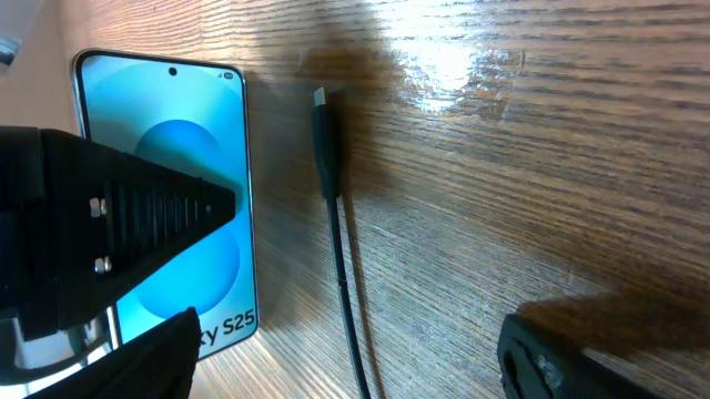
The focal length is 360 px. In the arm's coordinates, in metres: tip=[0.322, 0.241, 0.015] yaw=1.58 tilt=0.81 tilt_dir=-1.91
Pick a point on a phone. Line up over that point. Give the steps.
Phone: pixel (161, 105)
Going straight down, the gripper lands at: (418, 294)
Gap right in the picture ≈ -0.102 m
Gap up in the picture ≈ 0.063 m
Picture right, in the arm's axes = (cos(yaw), sin(yaw)) = (cos(1.58), sin(1.58)) = (-0.009, 1.000)
Picture up, in the arm's axes = (-sin(yaw), cos(yaw)) = (-1.000, -0.009)
Move = gap right × picture right + gap up × picture up = -0.102 × (-0.009, 1.000) + 0.063 × (-1.000, -0.009) = (-0.062, -0.103) m
Target = tip + move = (0.322, 0.241) + (-0.062, -0.103) = (0.260, 0.138) m
Length of the move = √((-0.062)² + (-0.103)²) = 0.120 m
Already lined up (within 0.02 m)? 0.120 ≥ 0.02, so no
